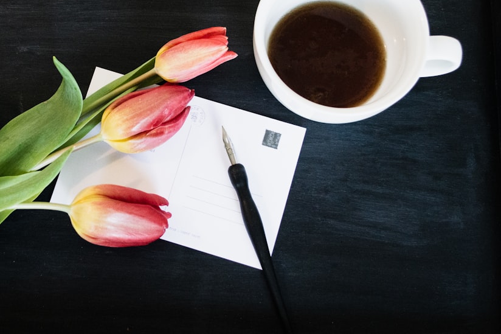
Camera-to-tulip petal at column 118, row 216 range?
0.374 m.
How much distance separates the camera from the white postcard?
0.439 m.
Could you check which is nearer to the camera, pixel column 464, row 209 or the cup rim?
The cup rim.
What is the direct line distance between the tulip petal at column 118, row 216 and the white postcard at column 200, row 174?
0.084 m.
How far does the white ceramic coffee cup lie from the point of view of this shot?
0.411 m.
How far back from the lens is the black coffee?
0.421 m.
